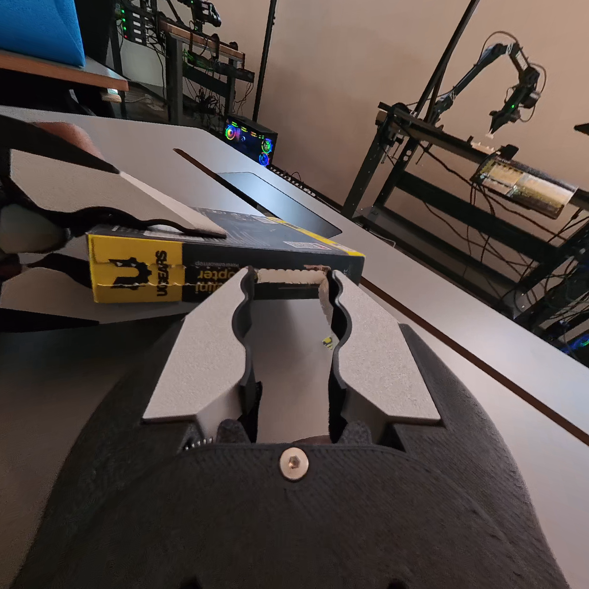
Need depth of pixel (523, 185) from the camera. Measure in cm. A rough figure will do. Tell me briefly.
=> The distance between the lens and pixel (523, 185) is 94 centimetres.
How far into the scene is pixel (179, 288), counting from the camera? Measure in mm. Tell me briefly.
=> Pixel (179, 288) appears at a camera distance of 141 millimetres.
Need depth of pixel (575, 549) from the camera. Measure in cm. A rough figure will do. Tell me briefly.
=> The z-distance from the camera to pixel (575, 549) is 18 centimetres.
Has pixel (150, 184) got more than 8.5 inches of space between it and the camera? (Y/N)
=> Y
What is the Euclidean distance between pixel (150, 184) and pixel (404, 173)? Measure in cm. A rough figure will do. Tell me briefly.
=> The real-world distance between pixel (150, 184) and pixel (404, 173) is approximately 199 centimetres.
